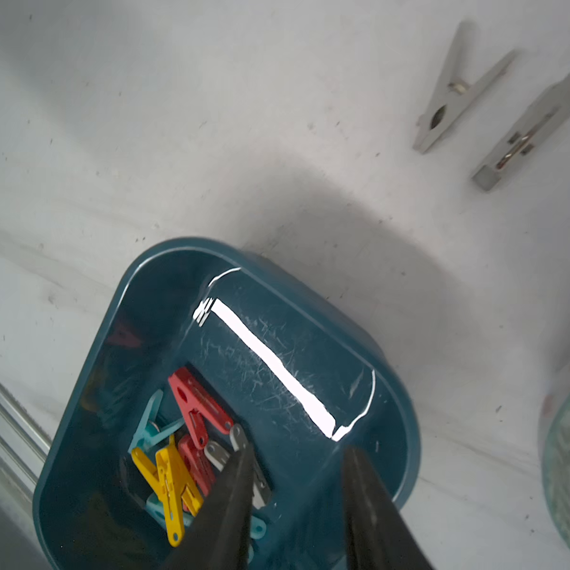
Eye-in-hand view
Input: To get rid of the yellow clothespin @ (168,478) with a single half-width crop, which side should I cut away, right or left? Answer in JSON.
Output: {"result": "left"}
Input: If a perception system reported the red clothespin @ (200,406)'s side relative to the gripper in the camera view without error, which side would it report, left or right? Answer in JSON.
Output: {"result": "left"}
